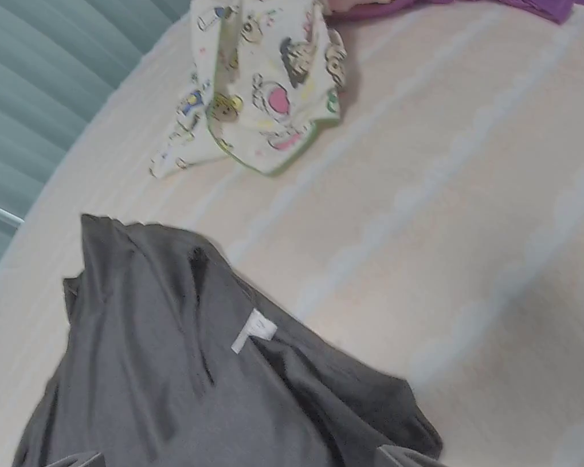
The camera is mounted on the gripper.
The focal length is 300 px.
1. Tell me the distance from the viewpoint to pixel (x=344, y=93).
28.0 cm
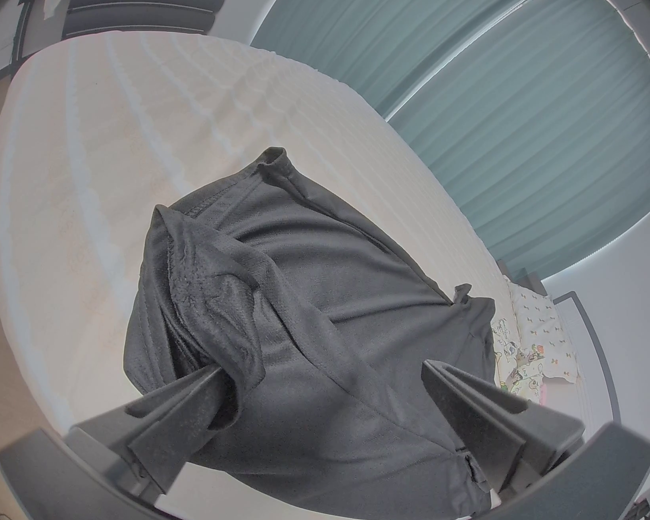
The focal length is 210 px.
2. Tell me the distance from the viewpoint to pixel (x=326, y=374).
13.9 cm
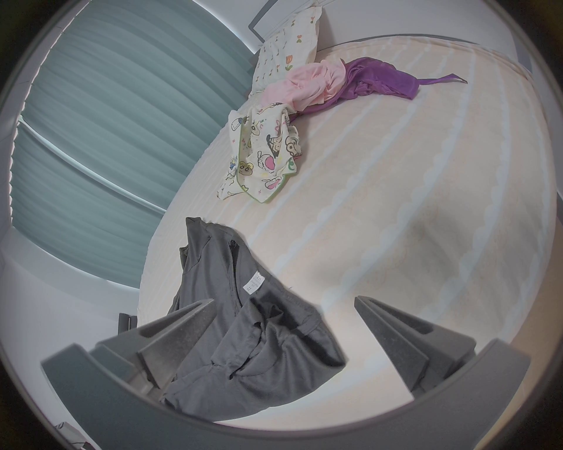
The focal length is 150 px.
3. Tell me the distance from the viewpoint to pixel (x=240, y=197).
34.2 cm
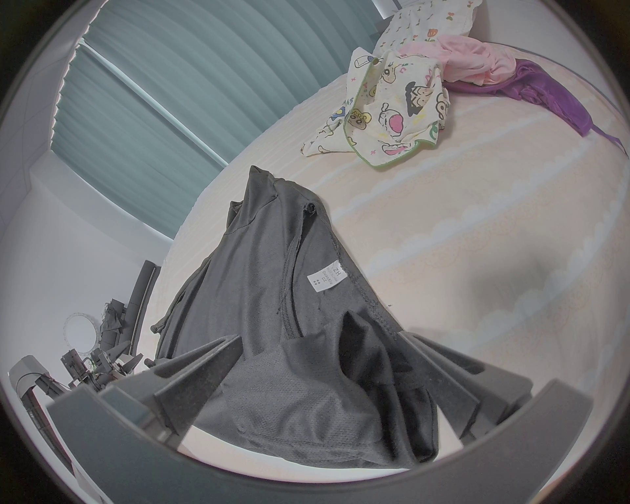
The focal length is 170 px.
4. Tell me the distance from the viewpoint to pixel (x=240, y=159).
89.4 cm
